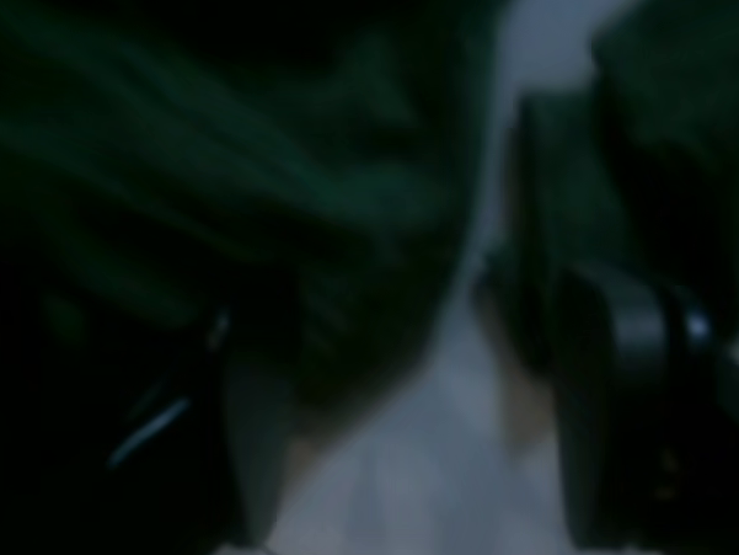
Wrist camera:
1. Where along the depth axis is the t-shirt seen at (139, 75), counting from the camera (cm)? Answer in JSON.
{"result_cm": 14.7}
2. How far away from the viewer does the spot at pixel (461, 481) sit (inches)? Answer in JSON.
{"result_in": 6.3}
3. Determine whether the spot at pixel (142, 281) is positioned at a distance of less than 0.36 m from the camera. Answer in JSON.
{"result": true}
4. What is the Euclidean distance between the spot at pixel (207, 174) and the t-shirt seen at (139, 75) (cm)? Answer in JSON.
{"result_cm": 2.4}
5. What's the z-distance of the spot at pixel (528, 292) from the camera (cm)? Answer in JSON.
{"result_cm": 16.0}
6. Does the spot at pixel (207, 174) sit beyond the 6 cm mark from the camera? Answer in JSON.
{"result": true}
